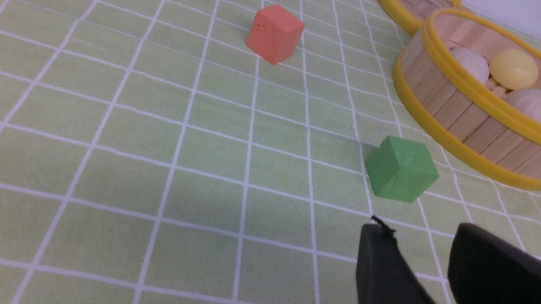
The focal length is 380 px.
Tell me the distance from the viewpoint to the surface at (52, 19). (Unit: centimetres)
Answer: 28.7 centimetres.
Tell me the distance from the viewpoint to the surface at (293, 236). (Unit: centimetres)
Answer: 23.8 centimetres.
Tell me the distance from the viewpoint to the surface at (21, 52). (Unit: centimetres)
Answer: 25.5 centimetres.
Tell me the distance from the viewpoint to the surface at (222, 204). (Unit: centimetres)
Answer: 23.4 centimetres.
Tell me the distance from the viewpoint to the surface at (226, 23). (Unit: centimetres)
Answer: 37.5 centimetres.
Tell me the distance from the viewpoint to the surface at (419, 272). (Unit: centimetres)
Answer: 25.8 centimetres.
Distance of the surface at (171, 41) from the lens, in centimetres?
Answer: 32.3 centimetres.
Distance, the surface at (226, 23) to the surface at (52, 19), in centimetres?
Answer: 15.1 centimetres.
